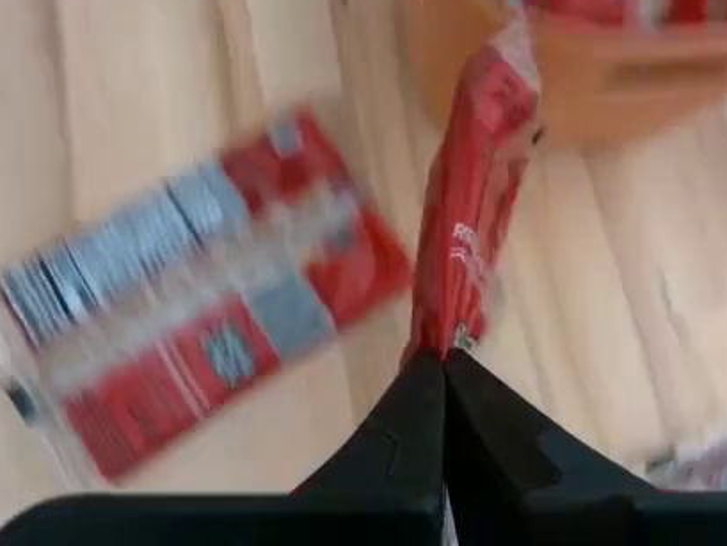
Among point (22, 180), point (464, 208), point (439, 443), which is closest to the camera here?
point (439, 443)

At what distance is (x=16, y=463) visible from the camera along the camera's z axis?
0.254 metres

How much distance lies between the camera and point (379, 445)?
67mm

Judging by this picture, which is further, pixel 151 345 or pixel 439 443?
pixel 151 345

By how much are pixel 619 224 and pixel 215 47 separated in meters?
0.233

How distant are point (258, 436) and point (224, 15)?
219mm

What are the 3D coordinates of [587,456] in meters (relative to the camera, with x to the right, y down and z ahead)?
(0.026, 0.021, 0.065)

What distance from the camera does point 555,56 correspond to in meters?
0.194

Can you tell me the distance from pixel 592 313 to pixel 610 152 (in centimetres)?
9.1

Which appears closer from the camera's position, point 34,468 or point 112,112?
point 34,468

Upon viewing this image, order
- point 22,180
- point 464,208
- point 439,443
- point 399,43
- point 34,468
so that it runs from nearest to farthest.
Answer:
1. point 439,443
2. point 464,208
3. point 34,468
4. point 22,180
5. point 399,43

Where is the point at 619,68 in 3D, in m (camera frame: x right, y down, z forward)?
(0.092, -0.073, 0.202)

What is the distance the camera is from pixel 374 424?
0.073 metres

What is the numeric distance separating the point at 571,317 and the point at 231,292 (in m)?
0.168

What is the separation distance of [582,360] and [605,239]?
0.214ft

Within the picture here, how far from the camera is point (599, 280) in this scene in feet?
0.951

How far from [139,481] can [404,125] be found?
0.698 ft

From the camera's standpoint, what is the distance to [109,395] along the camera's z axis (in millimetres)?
264

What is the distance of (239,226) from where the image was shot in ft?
0.936

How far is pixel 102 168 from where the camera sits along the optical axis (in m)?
0.287

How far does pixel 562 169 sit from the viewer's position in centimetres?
30.2

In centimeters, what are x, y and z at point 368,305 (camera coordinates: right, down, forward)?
(0.3, 1.6, 28.1)

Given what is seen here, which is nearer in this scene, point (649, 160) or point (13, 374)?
point (13, 374)
